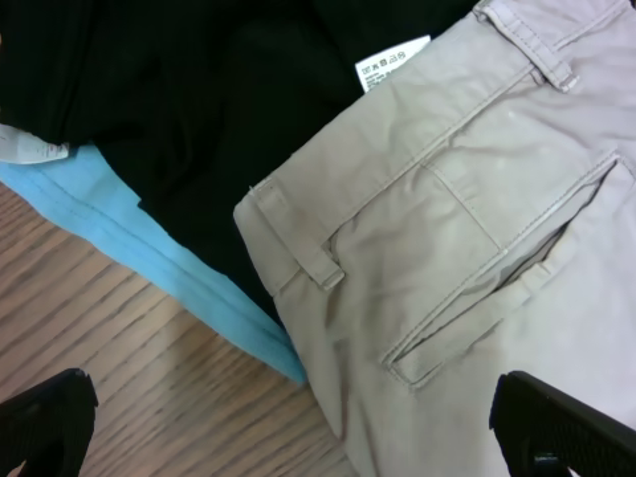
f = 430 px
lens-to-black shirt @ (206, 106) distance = 0.19 m
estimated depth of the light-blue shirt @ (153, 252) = 0.21 m
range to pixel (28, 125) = 0.18 m
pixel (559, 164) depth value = 0.19 m
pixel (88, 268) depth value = 0.21 m
